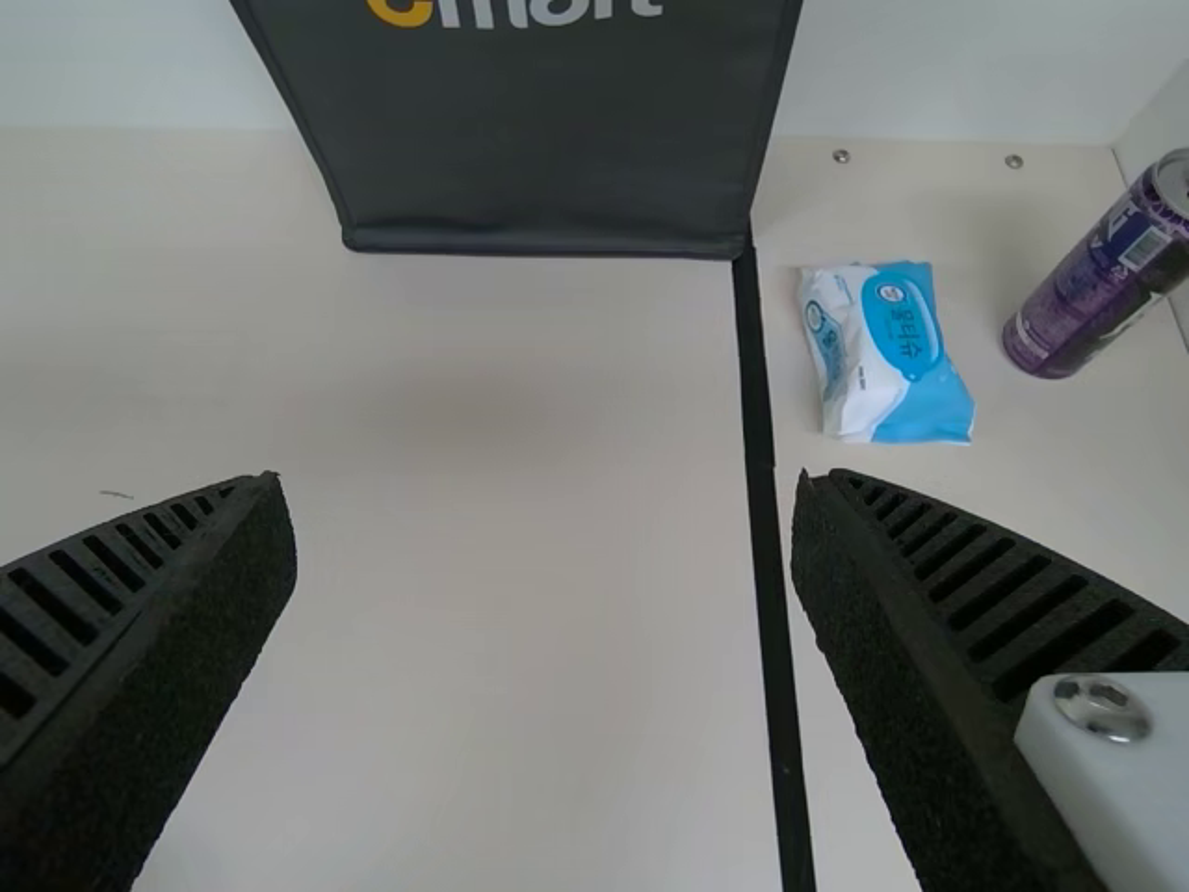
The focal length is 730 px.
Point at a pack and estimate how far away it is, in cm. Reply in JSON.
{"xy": [888, 354], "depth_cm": 44.1}
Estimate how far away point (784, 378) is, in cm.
50.2
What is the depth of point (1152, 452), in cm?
48.1
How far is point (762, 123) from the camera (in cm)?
44.6
